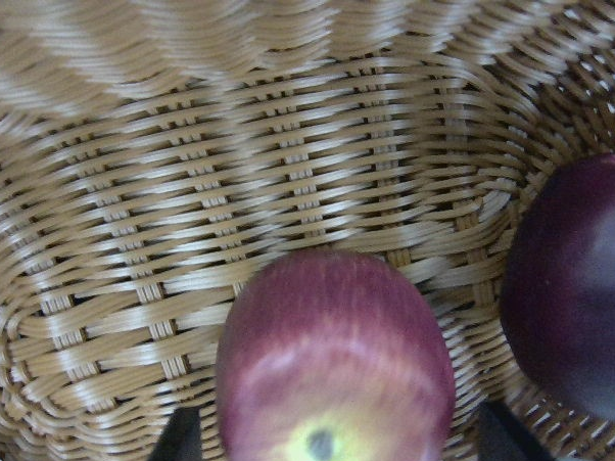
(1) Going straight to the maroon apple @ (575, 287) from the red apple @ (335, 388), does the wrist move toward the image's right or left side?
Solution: right
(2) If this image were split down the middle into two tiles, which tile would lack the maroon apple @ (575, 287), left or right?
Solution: left
